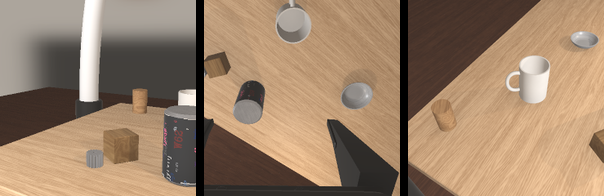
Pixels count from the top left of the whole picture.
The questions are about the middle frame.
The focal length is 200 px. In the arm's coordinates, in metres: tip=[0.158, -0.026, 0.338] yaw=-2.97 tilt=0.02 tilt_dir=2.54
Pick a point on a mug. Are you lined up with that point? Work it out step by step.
Mug: pixel (292, 21)
Where the gripper would land: (276, 30)
Error right in the image ≈ 0.041 m
Error up in the image ≈ 0.001 m
Image right, in the arm's axes = (cos(yaw), sin(yaw)) = (cos(-2.97), sin(-2.97)) = (-0.985, -0.171)
Image up, in the arm's axes = (-sin(yaw), cos(yaw)) = (0.171, -0.985)
Move = error right × image right + error up × image up = 0.041 × (-0.985, -0.171) + 0.001 × (0.171, -0.985) = (-0.040, -0.008) m
Goal = tip + move = (0.158, -0.026) + (-0.040, -0.008) = (0.118, -0.034) m
Length of the move = √((-0.040)² + (-0.008)²) = 0.041 m
Lined up (within 0.02 m)? 0.041 ≥ 0.02, so no
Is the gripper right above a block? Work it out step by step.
Block: pixel (217, 64)
Where the gripper would land: (276, 30)
Error right in the image ≈ -0.153 m
Error up in the image ≈ -0.097 m
Image right, in the arm's axes = (cos(yaw), sin(yaw)) = (cos(-2.97), sin(-2.97)) = (-0.985, -0.171)
Image up, in the arm's axes = (-sin(yaw), cos(yaw)) = (0.171, -0.985)
Move = error right × image right + error up × image up = -0.153 × (-0.985, -0.171) + (-0.097) × (0.171, -0.985) = (0.134, 0.122) m
Goal = tip + move = (0.158, -0.026) + (0.134, 0.122) = (0.292, 0.096) m
Length of the move = √(0.134² + 0.122²) = 0.181 m
Lined up (within 0.02 m)? 0.181 ≥ 0.02, so no
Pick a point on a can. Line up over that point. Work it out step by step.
Can: pixel (249, 102)
Where the gripper would land: (276, 30)
Error right in the image ≈ -0.067 m
Error up in the image ≈ -0.170 m
Image right, in the arm's axes = (cos(yaw), sin(yaw)) = (cos(-2.97), sin(-2.97)) = (-0.985, -0.171)
Image up, in the arm's axes = (-sin(yaw), cos(yaw)) = (0.171, -0.985)
Move = error right × image right + error up × image up = -0.067 × (-0.985, -0.171) + (-0.170) × (0.171, -0.985) = (0.037, 0.179) m
Goal = tip + move = (0.158, -0.026) + (0.037, 0.179) = (0.195, 0.153) m
Length of the move = √(0.037² + 0.179²) = 0.183 m
Lined up already (within 0.02 m)? 0.183 ≥ 0.02, so no
